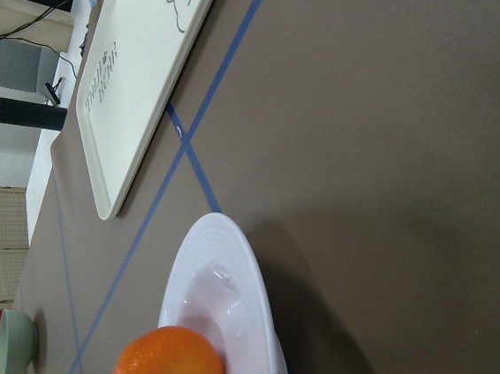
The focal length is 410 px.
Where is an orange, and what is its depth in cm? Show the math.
Location: (173, 358)
Edges: (118, 358), (219, 358)
Apparent size = 219 - 118 = 101 px
True size ≈ 5.9 cm
Distance from the camera = focal length · true size / apparent size = 410 · 5.9 / 101 = 24.0 cm
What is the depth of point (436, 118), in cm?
17.8
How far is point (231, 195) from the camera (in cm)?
30.0
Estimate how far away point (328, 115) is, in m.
0.23
